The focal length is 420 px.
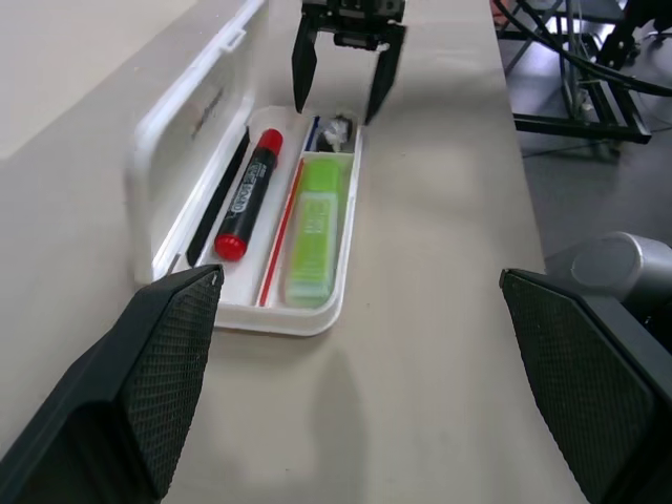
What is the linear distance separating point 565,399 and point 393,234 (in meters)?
0.174

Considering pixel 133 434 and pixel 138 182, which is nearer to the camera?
pixel 133 434

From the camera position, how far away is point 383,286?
0.217 meters

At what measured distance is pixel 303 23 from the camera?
29.8 cm

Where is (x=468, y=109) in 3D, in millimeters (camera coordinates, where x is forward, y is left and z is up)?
(345, -111, 120)

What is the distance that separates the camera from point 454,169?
0.945 ft

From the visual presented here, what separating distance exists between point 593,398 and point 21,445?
8.5 cm

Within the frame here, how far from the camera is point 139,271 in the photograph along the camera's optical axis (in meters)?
0.186

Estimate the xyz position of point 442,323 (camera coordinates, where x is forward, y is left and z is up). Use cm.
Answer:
(19.8, -5.1, -3.4)

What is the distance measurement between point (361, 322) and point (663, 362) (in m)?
0.145

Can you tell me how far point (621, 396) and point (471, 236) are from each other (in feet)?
0.603

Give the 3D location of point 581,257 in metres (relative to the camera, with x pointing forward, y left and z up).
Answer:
(0.406, -0.242, -0.005)

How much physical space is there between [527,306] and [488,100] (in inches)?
12.39

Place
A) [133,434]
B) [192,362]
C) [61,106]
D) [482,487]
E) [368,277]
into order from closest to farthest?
[133,434] < [192,362] < [482,487] < [368,277] < [61,106]

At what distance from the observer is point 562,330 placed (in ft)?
0.255

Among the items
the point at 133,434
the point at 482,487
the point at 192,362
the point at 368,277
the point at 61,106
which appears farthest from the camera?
the point at 61,106

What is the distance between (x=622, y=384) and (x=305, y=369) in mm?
139

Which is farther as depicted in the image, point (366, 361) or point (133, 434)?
point (366, 361)

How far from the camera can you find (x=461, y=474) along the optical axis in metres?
0.154

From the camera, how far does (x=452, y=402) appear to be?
17.2cm

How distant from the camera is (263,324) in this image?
19.8cm

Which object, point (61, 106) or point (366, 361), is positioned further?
point (61, 106)

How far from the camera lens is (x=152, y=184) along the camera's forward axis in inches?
6.54
